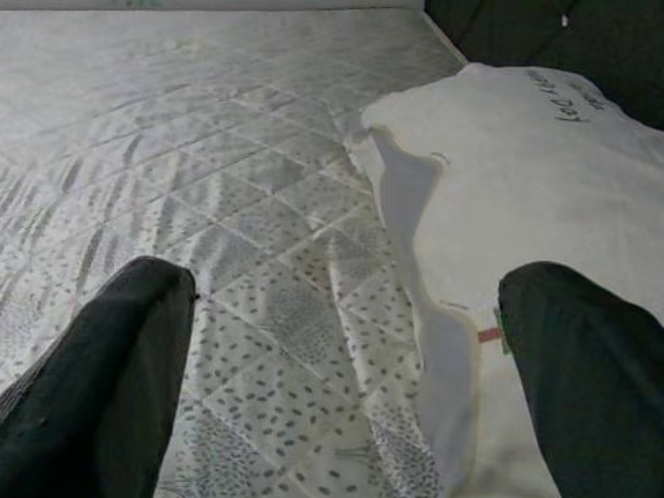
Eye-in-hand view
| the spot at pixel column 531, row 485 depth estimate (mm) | 383 |
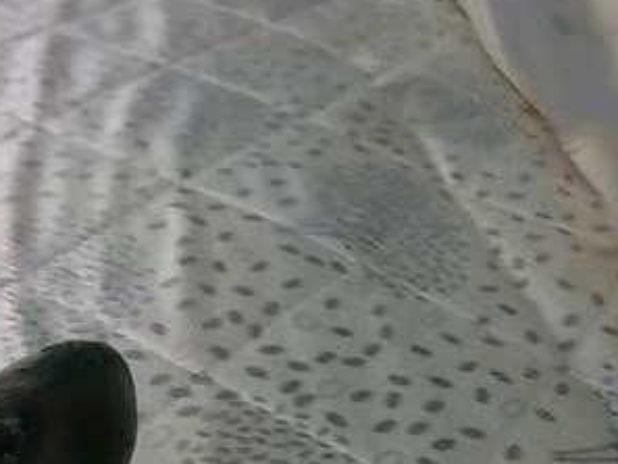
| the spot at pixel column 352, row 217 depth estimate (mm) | 402 |
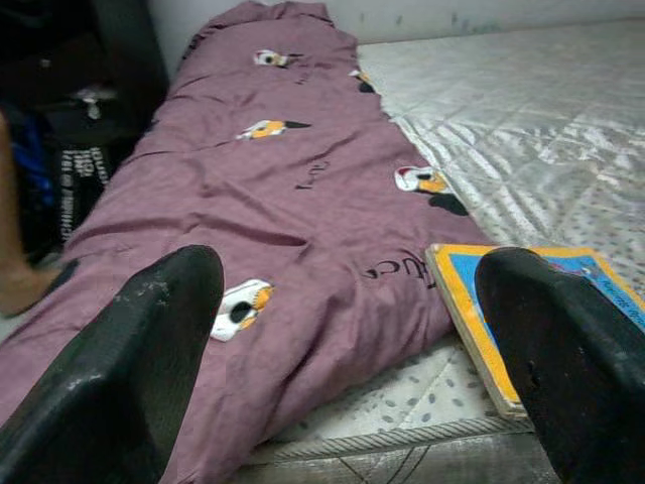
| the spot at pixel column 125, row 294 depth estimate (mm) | 70 |
